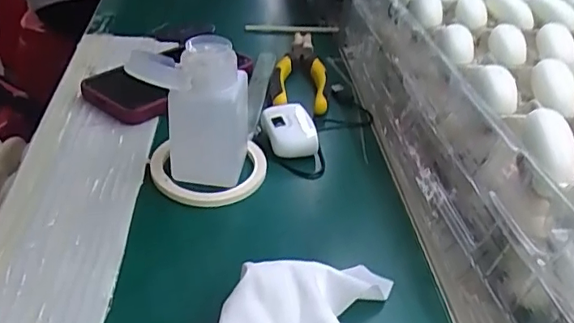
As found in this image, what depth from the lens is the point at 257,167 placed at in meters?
0.436

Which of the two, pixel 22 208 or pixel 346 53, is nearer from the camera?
pixel 22 208

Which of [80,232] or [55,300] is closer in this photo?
[55,300]

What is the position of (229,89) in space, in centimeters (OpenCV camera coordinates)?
(-4.1, -5.0, 38.8)

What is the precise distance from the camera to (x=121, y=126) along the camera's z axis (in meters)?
0.489

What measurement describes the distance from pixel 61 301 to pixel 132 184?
104mm

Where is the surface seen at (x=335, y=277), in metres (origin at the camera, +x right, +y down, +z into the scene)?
(0.030, 0.072, 0.343)

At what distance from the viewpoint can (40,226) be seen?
15.51 inches

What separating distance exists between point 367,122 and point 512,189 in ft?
0.670

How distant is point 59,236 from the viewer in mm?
381

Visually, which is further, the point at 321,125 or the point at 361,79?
the point at 361,79

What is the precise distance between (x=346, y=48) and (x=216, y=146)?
0.259 meters

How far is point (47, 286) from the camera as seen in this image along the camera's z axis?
340 millimetres

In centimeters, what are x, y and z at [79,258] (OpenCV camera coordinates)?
(-13.4, 6.2, 35.6)

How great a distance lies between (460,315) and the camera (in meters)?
0.349

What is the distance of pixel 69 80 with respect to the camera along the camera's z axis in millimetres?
543

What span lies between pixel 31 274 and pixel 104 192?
0.080m

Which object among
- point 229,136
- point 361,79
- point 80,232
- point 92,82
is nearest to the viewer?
point 80,232

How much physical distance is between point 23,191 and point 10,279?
106 mm

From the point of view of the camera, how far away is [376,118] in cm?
53.5

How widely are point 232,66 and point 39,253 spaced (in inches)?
7.09

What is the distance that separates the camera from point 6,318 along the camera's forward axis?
0.322 meters

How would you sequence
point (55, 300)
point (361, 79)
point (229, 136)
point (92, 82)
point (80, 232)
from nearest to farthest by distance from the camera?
point (55, 300), point (80, 232), point (229, 136), point (92, 82), point (361, 79)
